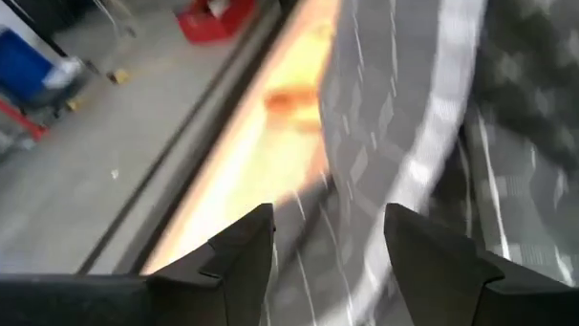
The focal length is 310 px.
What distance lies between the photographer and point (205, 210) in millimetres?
343

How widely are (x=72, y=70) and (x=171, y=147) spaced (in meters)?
1.75

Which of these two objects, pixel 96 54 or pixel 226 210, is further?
pixel 96 54

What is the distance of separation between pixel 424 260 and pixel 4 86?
3420mm

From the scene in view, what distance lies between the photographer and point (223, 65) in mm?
2157

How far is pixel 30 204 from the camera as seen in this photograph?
1893mm

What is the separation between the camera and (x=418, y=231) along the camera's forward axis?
0.08 meters

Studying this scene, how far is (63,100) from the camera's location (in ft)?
8.70

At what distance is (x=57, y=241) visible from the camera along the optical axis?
5.192 ft

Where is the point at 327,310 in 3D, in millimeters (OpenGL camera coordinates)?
(27, -107, -222)

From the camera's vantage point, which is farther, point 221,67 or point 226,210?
point 221,67

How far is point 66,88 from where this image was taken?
270.3cm

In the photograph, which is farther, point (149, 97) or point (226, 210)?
point (149, 97)

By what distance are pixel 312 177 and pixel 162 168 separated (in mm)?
1514

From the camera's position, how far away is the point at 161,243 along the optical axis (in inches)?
13.26

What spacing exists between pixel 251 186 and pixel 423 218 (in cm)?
26.5

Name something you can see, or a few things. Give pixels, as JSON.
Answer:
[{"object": "grey towel", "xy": [405, 104]}]

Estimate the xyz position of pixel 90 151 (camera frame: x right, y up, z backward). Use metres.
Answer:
(-1.317, 0.075, -2.047)
